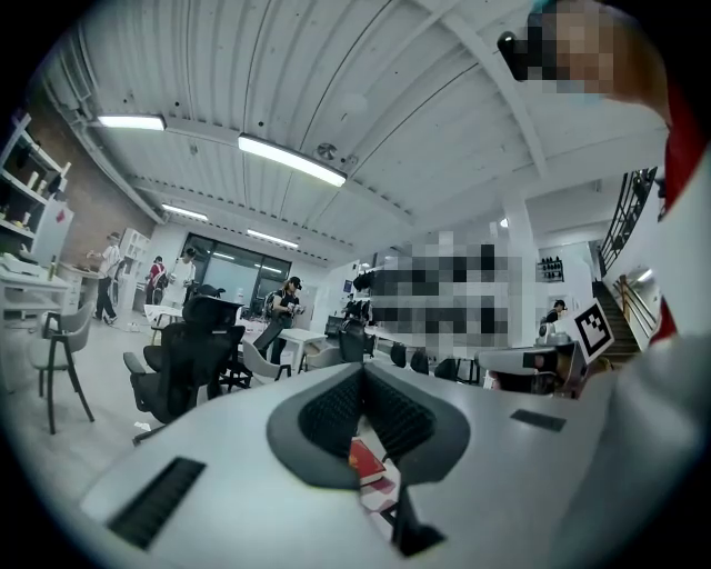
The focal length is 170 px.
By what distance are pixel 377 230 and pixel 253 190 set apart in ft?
8.036

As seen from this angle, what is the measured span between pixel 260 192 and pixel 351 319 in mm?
2687

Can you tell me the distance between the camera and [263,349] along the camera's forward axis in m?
1.647

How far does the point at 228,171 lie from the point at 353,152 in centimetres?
205.0

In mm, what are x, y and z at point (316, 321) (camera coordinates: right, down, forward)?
(-1254, 1168, 4780)

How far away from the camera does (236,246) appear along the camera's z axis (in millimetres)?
4055

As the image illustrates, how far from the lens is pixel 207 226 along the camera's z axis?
11.986 ft

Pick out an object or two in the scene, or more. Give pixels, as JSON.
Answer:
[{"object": "red book", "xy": [366, 456]}]

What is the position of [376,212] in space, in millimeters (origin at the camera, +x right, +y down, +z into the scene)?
(298, -1192, 2742)

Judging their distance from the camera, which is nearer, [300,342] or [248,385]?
[248,385]

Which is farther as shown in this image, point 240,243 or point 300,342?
point 240,243

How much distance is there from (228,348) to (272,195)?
270.1 centimetres

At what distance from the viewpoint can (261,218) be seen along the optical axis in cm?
320.0

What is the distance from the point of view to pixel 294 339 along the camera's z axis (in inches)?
81.47

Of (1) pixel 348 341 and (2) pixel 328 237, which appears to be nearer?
(1) pixel 348 341

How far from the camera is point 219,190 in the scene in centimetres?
241.2

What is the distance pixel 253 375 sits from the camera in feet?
4.307

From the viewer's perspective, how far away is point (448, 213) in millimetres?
2171
